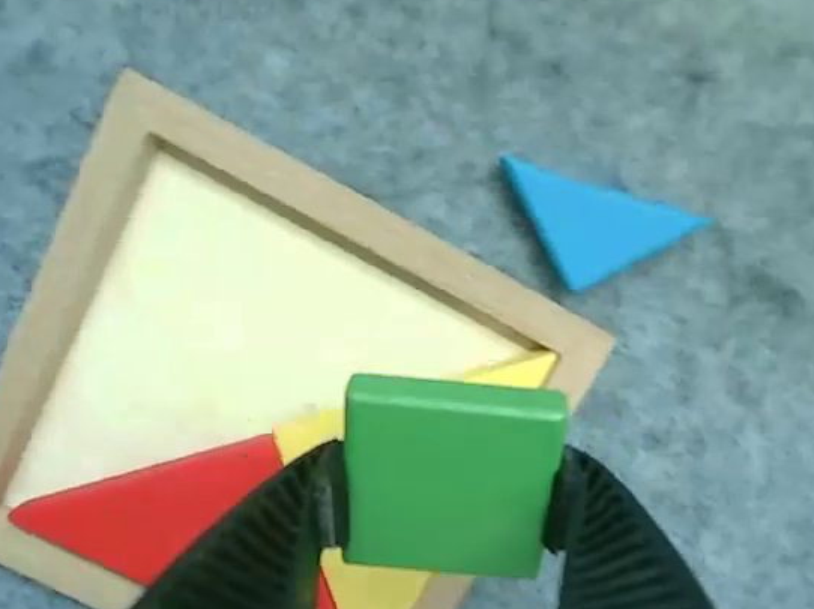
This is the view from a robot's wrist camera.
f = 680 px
To grasp the green square, the gripper must open about 35 millimeters.
Measured from the camera, the closer of the blue triangle located at (593,231) and the green square is the green square.
The depth of the yellow triangle located at (374,599) is 162 millimeters.
